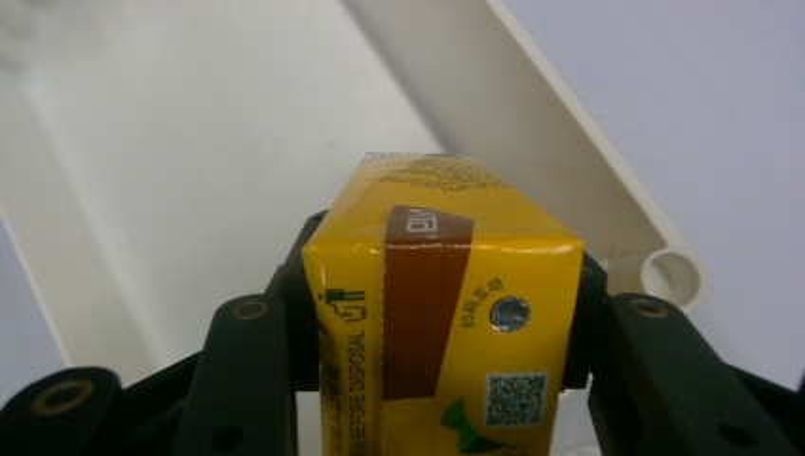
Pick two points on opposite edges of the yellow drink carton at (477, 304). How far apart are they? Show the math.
Physical span ≈ 4.3 cm
Edge pixels: (318, 304), (574, 304)
Span in the image = 574 − 318 = 256 px
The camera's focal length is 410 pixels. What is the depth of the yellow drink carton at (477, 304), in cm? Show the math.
Distance = focal length × physical span / span in the image = 410 × 4.3 / 256 = 6.9 cm
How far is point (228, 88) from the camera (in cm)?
21.6
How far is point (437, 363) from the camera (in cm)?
7.2
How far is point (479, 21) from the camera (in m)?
0.145
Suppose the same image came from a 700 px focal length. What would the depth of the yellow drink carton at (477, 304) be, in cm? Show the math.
Distance = focal length × physical span / span in the image = 700 × 4.3 / 256 = 11.8 cm
